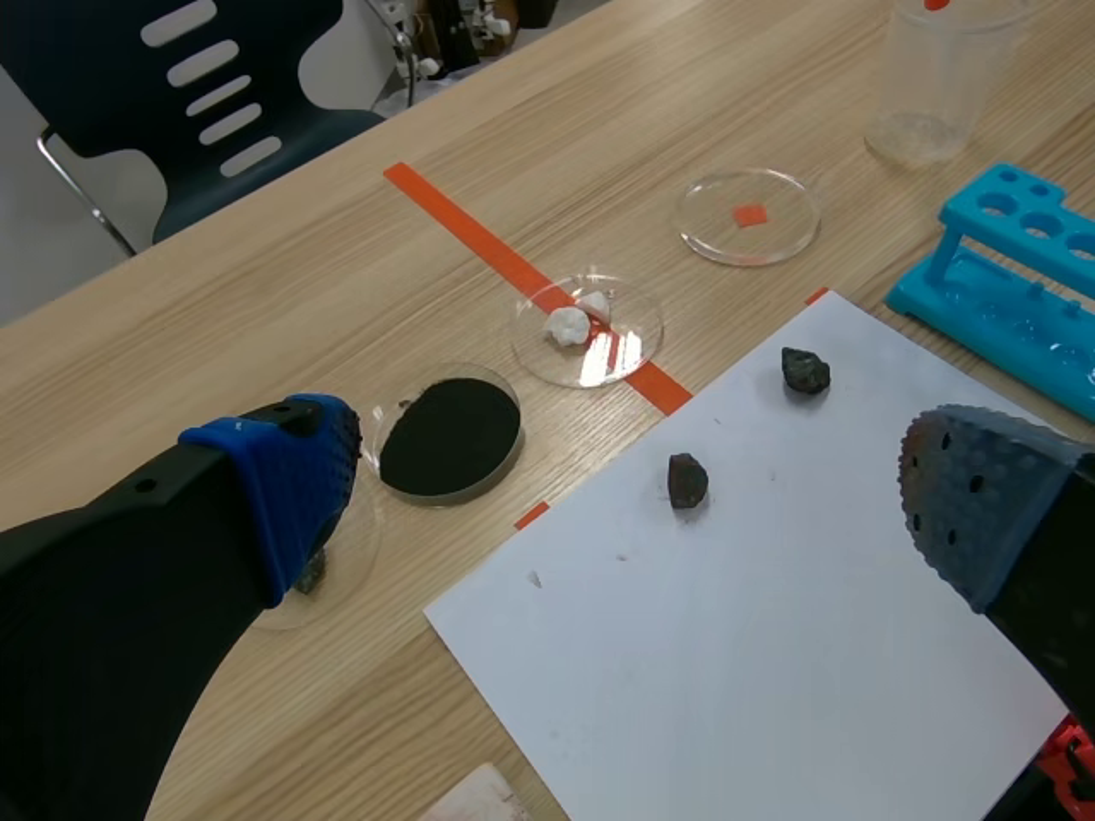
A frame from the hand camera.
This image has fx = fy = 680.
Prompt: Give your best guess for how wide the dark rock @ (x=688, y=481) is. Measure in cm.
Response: 2.1 cm

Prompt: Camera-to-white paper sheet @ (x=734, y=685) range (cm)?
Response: 28.5 cm

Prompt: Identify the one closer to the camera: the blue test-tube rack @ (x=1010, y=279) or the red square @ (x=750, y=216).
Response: The blue test-tube rack

